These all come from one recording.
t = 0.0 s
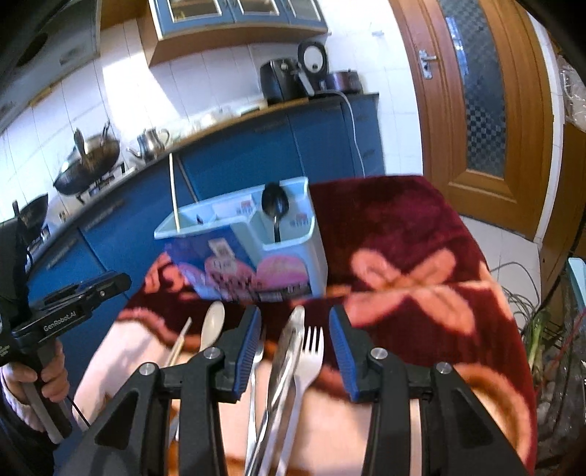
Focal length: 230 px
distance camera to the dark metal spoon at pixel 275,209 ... 23 centimeters.
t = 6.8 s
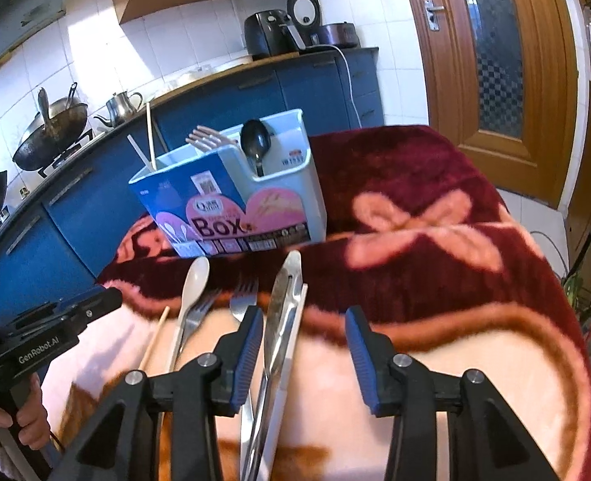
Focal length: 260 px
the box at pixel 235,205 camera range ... 22 centimeters.
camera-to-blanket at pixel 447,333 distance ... 14 centimeters.
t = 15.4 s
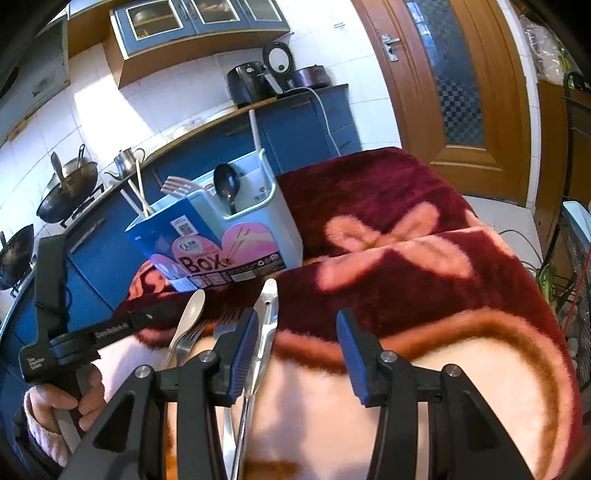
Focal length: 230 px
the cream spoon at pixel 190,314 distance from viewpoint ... 22 centimeters.
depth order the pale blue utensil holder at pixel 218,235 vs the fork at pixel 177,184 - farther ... The pale blue utensil holder.
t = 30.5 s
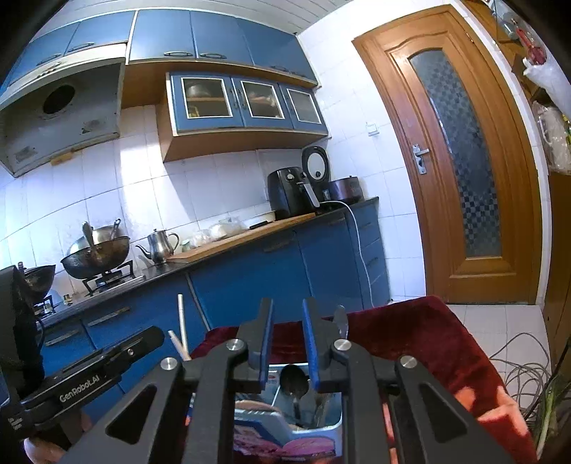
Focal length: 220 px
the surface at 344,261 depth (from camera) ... 112 centimeters.
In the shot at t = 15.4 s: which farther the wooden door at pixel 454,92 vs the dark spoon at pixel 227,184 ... The wooden door.
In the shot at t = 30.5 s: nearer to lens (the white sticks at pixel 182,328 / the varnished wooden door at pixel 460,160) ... The white sticks.
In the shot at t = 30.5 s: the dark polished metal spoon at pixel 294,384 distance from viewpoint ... 19 centimeters.
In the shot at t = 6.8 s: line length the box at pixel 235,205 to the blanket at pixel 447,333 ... 19 centimeters.
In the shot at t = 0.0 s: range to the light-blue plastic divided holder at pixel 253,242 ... 20 centimeters.
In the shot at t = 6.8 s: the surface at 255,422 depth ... 13 centimeters.
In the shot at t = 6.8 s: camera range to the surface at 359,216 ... 28 centimeters.
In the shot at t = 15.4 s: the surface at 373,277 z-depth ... 18 centimeters.
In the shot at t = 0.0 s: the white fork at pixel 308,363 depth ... 18 centimeters.
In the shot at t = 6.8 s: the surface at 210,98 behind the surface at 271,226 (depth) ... 42 centimeters.
